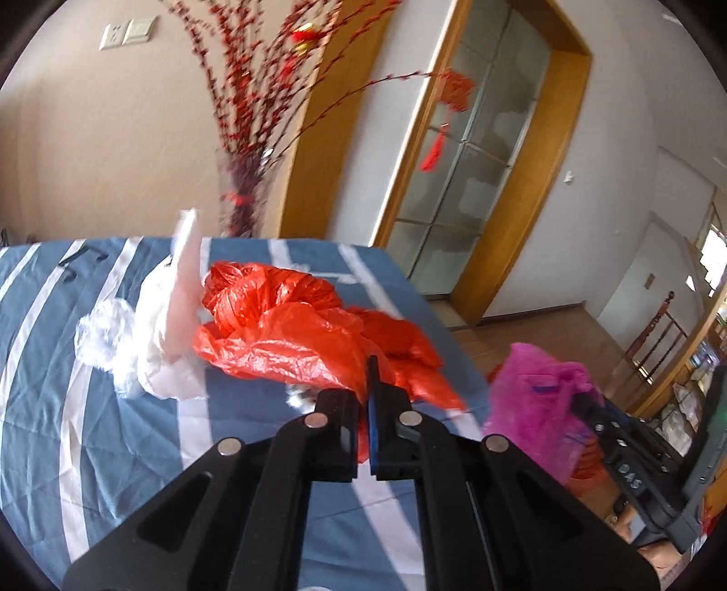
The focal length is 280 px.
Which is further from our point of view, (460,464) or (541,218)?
(541,218)

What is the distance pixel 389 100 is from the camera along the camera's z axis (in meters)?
0.709

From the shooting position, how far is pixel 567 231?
162.7 centimetres

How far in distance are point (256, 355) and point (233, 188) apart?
42.2 centimetres

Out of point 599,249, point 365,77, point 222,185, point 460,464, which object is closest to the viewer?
point 460,464

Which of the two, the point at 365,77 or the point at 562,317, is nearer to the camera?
the point at 365,77

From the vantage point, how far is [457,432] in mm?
257

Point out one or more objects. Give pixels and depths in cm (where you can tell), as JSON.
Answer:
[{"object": "red plastic bag", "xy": [291, 337], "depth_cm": 12.0}, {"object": "blue striped tablecloth", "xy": [91, 409]}, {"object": "clear bag", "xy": [98, 337]}, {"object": "white bag", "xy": [171, 318]}]

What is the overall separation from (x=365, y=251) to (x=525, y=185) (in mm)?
1376

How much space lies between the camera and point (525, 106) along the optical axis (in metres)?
1.153

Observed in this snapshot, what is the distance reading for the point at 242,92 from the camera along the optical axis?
310 millimetres

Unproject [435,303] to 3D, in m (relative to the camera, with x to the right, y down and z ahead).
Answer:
(0.513, 0.043, 1.901)

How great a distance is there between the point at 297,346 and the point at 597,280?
4134 millimetres

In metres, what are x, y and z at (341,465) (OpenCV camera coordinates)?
(-0.005, 0.045, 0.065)

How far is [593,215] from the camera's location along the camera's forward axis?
1.687 metres

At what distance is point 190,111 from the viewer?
0.516 m

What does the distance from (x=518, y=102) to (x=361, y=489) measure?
5.996ft

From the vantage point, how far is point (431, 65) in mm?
652
